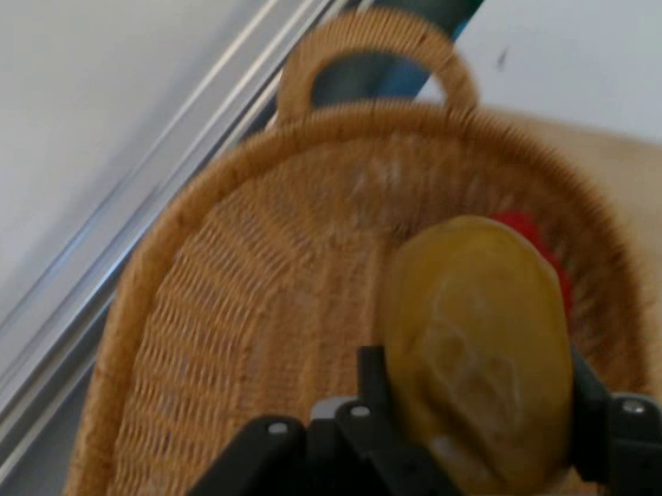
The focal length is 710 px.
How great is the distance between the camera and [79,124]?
0.49 meters

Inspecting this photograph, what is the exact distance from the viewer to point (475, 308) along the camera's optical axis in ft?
0.51

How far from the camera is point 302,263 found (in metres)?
0.43

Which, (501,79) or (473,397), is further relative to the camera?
(501,79)

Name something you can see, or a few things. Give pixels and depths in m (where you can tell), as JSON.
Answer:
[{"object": "potato", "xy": [476, 356], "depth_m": 0.151}, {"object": "apple", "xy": [517, 221]}]

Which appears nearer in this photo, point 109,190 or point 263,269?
point 263,269

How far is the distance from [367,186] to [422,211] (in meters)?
0.04

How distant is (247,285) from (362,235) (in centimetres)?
7.5

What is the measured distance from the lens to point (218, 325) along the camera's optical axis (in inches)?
15.66

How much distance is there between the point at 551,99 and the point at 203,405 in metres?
0.30

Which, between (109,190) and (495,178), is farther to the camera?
(109,190)

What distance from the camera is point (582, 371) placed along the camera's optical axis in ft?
0.52

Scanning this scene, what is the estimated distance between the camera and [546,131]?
0.46 metres

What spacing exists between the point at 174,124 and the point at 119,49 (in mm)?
67

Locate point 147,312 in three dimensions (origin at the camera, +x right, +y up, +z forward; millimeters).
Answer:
(-95, -33, 371)

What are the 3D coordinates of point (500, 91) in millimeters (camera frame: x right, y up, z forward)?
(117, 108, 498)

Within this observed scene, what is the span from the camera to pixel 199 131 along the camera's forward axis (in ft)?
1.75

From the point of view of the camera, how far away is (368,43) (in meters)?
0.40
